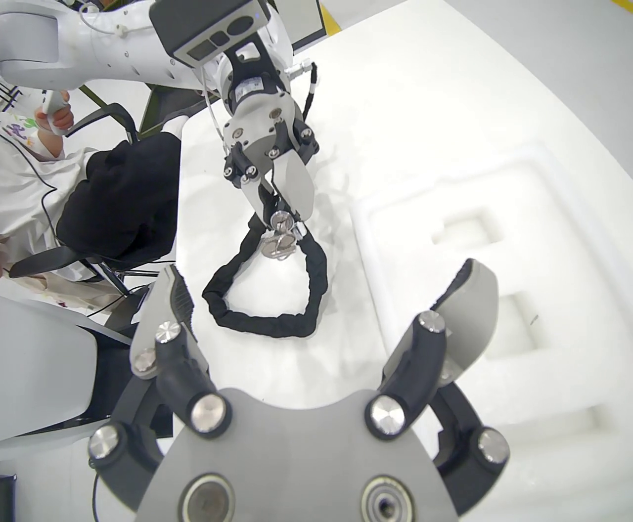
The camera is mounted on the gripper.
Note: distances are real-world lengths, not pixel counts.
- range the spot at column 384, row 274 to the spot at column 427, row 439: 14.0 cm
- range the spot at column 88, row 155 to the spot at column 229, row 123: 72.5 cm
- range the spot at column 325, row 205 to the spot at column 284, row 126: 15.1 cm
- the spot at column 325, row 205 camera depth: 33.4 cm
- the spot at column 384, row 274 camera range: 23.4 cm
